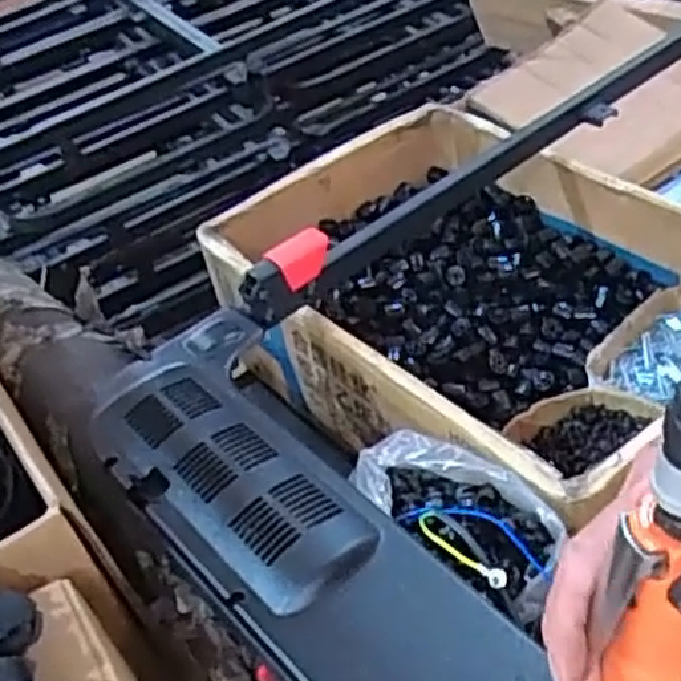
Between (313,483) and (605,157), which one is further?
(605,157)

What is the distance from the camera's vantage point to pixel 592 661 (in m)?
0.37

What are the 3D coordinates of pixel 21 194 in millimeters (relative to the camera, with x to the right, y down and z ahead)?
(-525, -241, 1592)

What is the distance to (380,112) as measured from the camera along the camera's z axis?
184.1 centimetres

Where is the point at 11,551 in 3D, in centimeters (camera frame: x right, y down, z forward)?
(-20.4, 13.1, 59.9)

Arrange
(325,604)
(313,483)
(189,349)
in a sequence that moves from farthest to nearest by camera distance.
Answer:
(189,349) > (313,483) > (325,604)

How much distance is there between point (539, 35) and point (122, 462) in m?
1.14

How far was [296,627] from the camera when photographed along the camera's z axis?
22.05 inches

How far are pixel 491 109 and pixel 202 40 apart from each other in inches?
33.50

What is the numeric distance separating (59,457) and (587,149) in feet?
2.06

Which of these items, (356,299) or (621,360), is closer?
(621,360)

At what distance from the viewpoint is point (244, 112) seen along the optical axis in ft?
5.55

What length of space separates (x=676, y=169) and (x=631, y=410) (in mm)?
371

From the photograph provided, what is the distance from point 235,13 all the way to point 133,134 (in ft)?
2.64

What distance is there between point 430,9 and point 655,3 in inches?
24.84

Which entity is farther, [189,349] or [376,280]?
[376,280]

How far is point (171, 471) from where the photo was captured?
26.11 inches

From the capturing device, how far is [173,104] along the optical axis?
5.442 feet

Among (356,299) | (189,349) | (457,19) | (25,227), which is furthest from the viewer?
(457,19)

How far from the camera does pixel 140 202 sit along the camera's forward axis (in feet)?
5.28

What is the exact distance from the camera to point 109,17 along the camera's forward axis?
6.834 feet

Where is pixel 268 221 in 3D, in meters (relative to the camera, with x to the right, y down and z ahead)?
(-0.078, -0.130, 1.037)

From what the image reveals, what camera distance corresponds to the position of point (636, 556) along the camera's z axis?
0.33 meters
